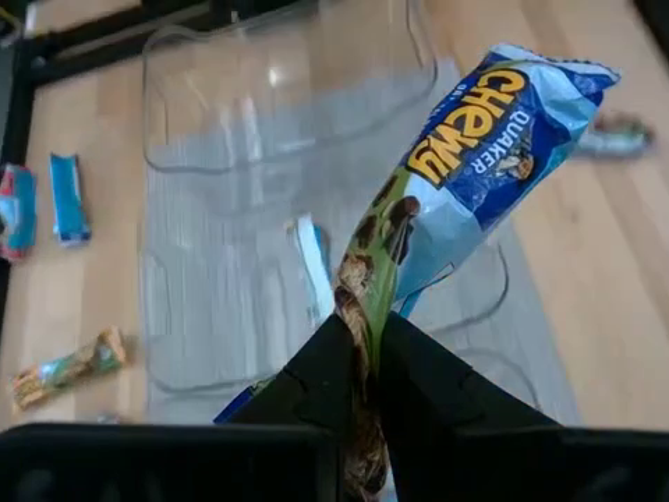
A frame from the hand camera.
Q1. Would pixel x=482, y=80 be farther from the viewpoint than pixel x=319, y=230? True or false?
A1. false

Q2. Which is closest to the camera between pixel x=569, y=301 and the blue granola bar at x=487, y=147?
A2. the blue granola bar at x=487, y=147

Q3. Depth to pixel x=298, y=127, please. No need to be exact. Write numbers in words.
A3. fifty centimetres

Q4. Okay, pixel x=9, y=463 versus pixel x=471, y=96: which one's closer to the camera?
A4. pixel x=9, y=463

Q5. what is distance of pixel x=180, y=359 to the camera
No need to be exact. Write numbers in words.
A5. forty-three centimetres

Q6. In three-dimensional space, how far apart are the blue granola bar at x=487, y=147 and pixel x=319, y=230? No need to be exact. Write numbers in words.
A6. thirty-four centimetres

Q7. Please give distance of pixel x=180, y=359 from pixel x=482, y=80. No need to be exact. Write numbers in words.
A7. forty centimetres

